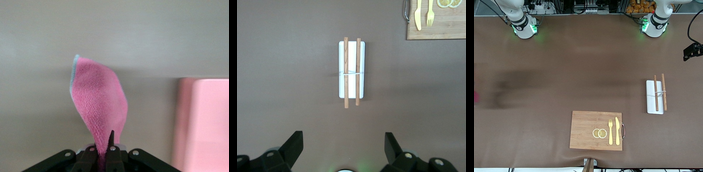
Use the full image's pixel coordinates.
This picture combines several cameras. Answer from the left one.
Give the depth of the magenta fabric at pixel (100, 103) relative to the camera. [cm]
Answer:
13.1
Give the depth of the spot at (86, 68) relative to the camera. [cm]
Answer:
14.9
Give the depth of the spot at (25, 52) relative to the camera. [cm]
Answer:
38.7
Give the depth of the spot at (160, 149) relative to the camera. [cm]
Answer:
41.5
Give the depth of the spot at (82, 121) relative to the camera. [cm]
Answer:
41.6
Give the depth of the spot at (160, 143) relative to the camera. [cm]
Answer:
41.2
